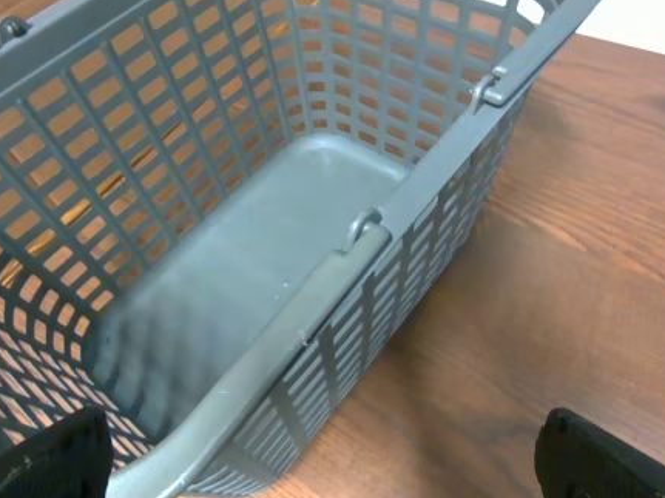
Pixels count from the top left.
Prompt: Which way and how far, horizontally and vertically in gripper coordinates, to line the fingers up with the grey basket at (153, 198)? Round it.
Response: 15 cm to the left and 8 cm down

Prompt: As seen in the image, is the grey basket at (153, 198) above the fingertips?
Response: yes

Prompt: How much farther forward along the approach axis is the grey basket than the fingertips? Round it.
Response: 36 cm

